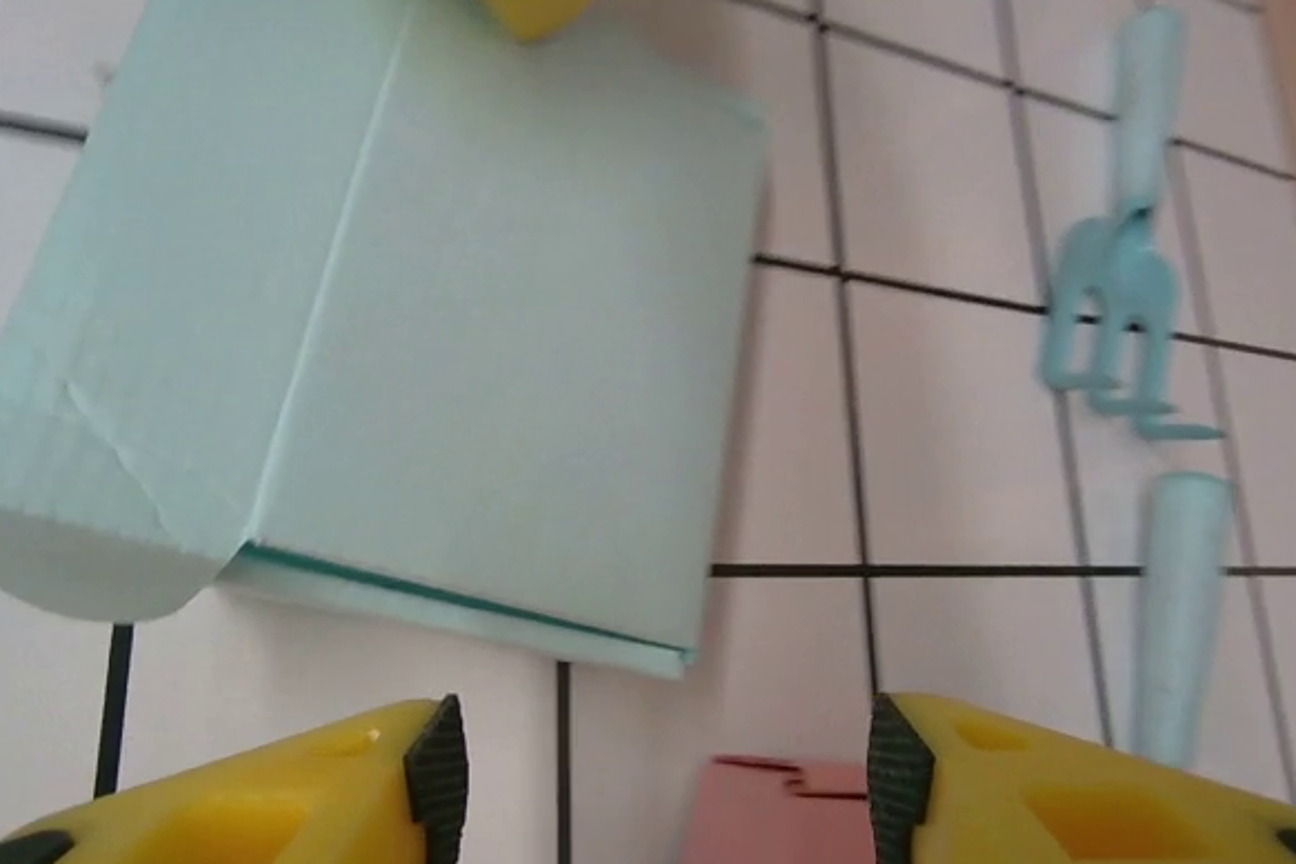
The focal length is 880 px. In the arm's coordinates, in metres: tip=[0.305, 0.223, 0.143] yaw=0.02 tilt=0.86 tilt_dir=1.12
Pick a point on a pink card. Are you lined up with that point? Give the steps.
Pink card: pixel (796, 860)
Spot straight below the gripper: (402, 711)
Error right in the image ≈ 0.079 m
Error up in the image ≈ -0.034 m
Image right, in the arm's axes = (cos(yaw), sin(yaw)) = (cos(0.02), sin(0.02)) = (1.000, 0.020)
Image up, in the arm's axes = (-sin(yaw), cos(yaw)) = (-0.020, 1.000)
Move = error right * image right + error up * image up = 0.079 * (1.000, 0.020) + (-0.034) * (-0.020, 1.000) = (0.080, -0.032) m
New position = tip + move = (0.305, 0.223) + (0.080, -0.032) = (0.385, 0.191) m
Length of the move = sqrt(0.080^2 + (-0.032)^2) = 0.086 m
Lined up (within 0.02 m)? 0.086 >= 0.02, so no
